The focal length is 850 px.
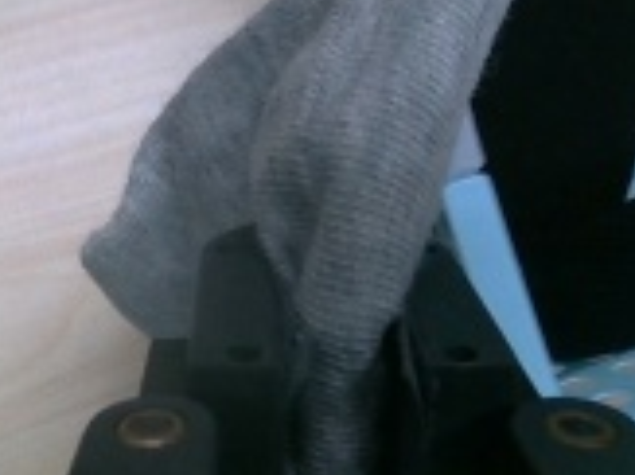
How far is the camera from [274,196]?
0.096 m

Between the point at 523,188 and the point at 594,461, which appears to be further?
the point at 523,188

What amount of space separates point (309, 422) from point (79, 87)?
178mm

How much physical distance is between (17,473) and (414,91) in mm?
197

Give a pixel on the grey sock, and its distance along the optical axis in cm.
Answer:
[329,142], 9.2 cm

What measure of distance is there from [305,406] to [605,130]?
0.670 feet

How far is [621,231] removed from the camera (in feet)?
0.847

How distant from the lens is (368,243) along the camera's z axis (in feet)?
0.294

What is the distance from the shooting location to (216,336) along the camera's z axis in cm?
8.3

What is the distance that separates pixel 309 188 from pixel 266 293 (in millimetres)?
13

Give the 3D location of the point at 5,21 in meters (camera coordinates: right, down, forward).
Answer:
(-0.090, -0.063, 0.237)

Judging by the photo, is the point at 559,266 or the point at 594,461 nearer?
the point at 594,461

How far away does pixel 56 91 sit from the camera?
0.789ft

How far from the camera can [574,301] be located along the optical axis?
0.786ft

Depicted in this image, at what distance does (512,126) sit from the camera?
259 millimetres

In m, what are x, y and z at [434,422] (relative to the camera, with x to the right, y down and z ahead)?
(0.011, 0.017, 0.079)

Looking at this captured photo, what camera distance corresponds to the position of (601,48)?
0.265 meters
